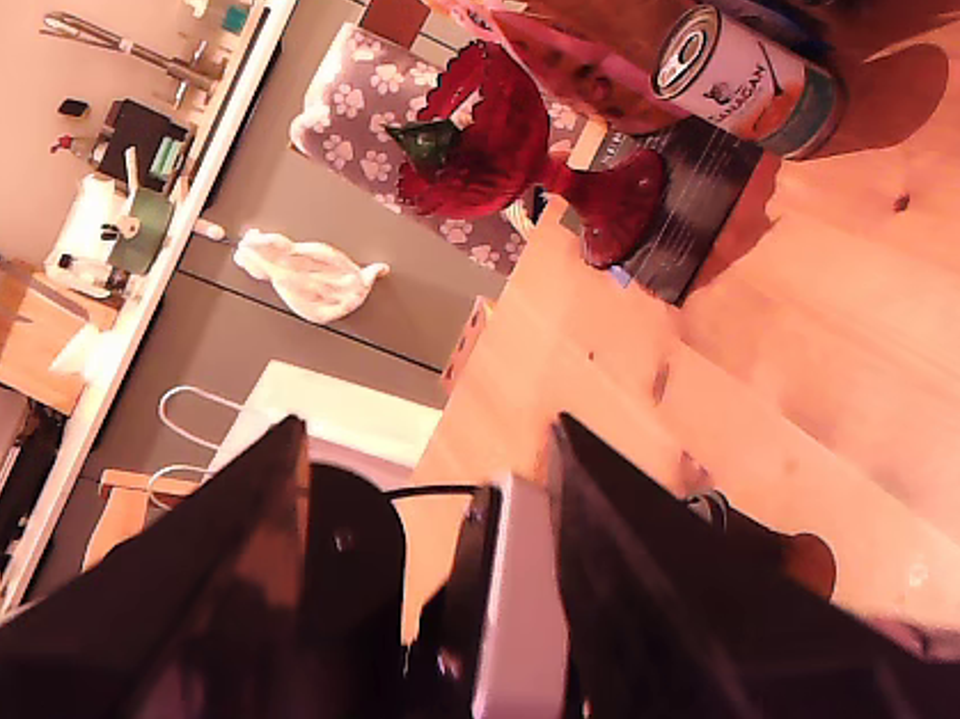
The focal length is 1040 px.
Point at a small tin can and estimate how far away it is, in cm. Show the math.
Location: (720, 69)
Edge pixels: (664, 41), (834, 126)
Size in pixels = √((834 − 664)² + (126 − 41)²) = 190 px
Physical size ≈ 10.0 cm
Distance from the camera = focal length × physical size / size in pixels = 1040 × 10.0 / 190 = 54.7 cm
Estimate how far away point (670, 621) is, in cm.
8.7
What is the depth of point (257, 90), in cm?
191.4
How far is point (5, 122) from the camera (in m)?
2.270
